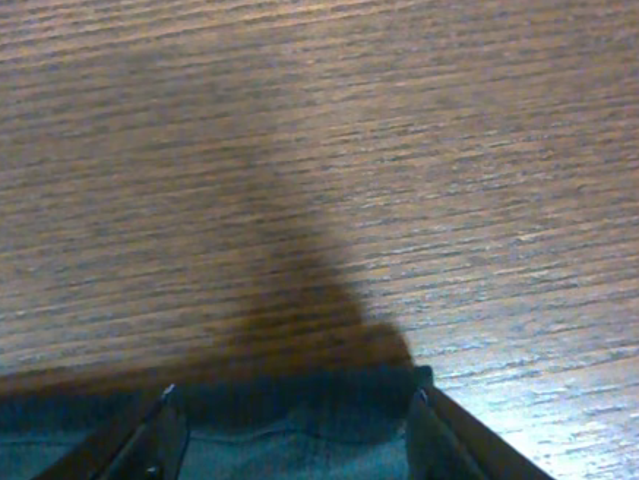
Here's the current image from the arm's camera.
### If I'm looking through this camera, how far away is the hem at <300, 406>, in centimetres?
Looks like 11.1 centimetres.

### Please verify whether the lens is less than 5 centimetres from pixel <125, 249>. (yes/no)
no

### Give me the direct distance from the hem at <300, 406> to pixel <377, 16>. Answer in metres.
Somewhere around 0.092 metres.

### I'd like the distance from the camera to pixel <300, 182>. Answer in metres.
0.109 metres or so.

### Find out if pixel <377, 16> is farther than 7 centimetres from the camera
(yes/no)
yes

